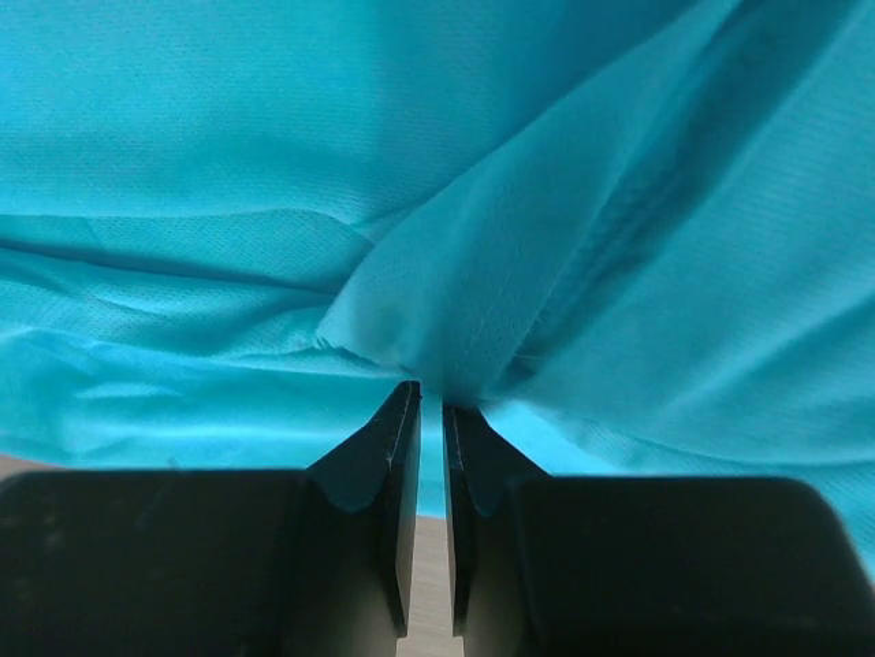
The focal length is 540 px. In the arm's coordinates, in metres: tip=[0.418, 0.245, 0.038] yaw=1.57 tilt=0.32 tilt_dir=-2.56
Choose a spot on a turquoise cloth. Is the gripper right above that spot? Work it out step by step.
Turquoise cloth: at (584, 215)
Going straight down, the gripper lands at: (429, 392)
Offset right in the picture ≈ 0.034 m
Offset up in the picture ≈ 0.055 m
Picture right, in the arm's axes = (cos(yaw), sin(yaw)) = (cos(1.57), sin(1.57)) = (0.001, 1.000)
Picture up, in the arm's axes = (-sin(yaw), cos(yaw)) = (-1.000, 0.001)
Move = offset right × picture right + offset up × picture up = 0.034 × (0.001, 1.000) + 0.055 × (-1.000, 0.001) = (-0.055, 0.034) m
Target = tip + move = (0.418, 0.245) + (-0.055, 0.034) = (0.363, 0.279) m
Distance to move = √((-0.055)² + 0.034²) = 0.065 m
Lined up (within 0.02 m)? 0.065 ≥ 0.02, so no
